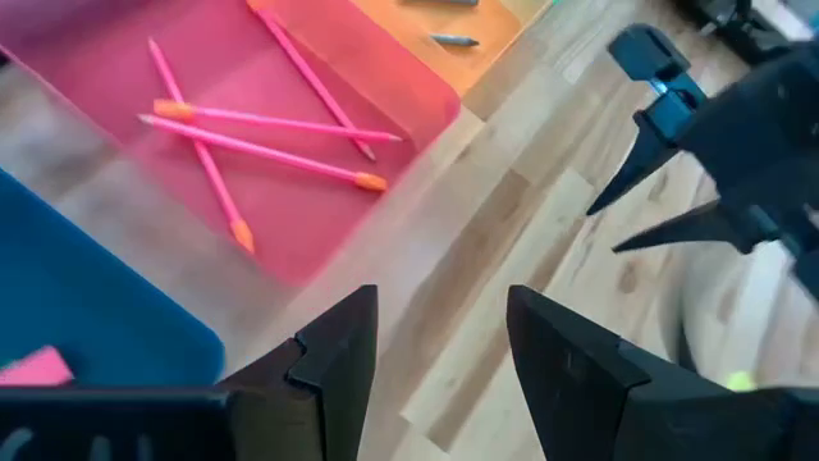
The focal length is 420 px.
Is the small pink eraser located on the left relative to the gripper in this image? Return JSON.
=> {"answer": true}
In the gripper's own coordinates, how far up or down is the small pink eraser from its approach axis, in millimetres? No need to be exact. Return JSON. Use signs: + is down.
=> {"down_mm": 92}
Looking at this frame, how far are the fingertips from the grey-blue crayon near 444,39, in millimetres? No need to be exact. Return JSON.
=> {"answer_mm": 356}
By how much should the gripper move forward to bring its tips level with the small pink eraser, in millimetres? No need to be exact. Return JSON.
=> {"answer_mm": 89}
